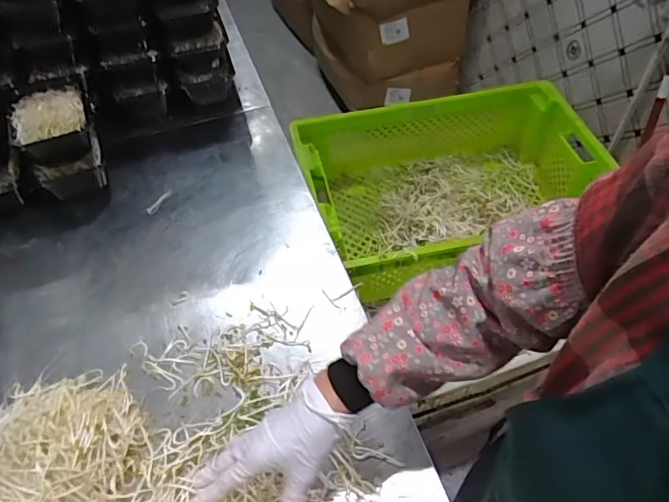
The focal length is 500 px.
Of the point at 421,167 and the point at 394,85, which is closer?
the point at 421,167

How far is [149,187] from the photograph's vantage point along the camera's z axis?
0.885 meters

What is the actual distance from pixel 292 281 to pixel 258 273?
0.178 ft

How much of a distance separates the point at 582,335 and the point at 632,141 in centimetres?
147.9

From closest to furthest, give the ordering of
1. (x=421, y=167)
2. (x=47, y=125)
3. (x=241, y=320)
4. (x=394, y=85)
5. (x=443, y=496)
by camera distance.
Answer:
1. (x=443, y=496)
2. (x=241, y=320)
3. (x=47, y=125)
4. (x=421, y=167)
5. (x=394, y=85)

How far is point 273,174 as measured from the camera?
2.934 ft

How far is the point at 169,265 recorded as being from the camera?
0.773m

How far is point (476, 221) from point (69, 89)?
84.5 centimetres

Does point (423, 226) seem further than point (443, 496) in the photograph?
Yes

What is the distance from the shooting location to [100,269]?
0.771 m

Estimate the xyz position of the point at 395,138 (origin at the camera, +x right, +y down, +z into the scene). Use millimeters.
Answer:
(147, -269, 1195)

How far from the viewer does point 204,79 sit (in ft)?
3.243

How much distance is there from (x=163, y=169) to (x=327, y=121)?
0.383 m

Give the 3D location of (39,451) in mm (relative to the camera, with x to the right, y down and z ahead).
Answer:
(-314, 213, 529)

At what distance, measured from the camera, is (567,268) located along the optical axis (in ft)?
1.173

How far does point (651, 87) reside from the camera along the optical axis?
52.80 inches

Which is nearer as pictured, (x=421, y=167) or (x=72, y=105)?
(x=72, y=105)

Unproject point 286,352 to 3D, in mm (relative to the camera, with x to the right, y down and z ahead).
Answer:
(-65, 139, 678)

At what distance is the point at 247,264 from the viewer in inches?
30.53

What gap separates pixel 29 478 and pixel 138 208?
0.456 metres

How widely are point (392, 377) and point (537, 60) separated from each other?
170.5 centimetres

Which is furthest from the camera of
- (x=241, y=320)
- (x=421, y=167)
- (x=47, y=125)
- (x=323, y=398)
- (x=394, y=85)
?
(x=394, y=85)

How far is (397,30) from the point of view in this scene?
1.820 meters
